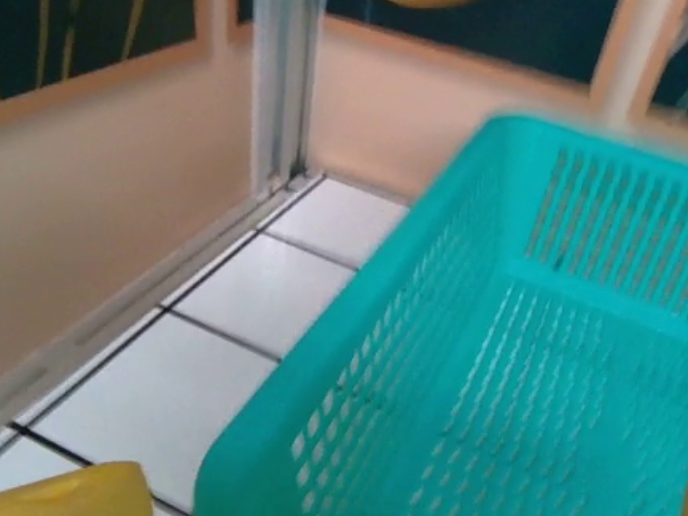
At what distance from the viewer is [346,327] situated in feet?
0.741

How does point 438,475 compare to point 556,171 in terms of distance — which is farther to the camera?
point 556,171

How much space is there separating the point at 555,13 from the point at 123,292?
1.122 feet

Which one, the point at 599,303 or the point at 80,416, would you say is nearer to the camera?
the point at 80,416

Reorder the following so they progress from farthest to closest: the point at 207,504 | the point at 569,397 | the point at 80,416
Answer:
the point at 569,397 → the point at 80,416 → the point at 207,504

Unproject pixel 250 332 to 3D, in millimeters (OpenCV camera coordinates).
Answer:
(-54, 43, 376)

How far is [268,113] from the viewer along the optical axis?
534 mm

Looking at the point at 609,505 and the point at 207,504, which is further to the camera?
the point at 609,505

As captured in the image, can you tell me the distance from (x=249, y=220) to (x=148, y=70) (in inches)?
5.36

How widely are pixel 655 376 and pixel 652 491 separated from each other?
89 mm

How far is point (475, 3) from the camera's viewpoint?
0.450m

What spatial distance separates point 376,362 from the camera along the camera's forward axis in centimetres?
25.6

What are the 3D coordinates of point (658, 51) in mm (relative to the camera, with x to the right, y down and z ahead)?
(213, -140, 407)

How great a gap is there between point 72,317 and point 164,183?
113mm

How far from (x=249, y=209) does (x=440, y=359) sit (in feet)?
0.771

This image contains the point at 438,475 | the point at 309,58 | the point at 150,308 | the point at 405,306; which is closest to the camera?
the point at 405,306

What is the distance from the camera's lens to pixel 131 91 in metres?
0.402

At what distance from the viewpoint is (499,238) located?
0.421m

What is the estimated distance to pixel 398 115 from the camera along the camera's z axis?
52.0 cm

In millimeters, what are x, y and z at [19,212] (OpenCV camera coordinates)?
(-172, -24, 354)

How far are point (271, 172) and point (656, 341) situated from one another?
0.340 metres

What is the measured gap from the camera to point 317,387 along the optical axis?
0.208 metres

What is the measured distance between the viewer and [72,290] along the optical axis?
39.3cm
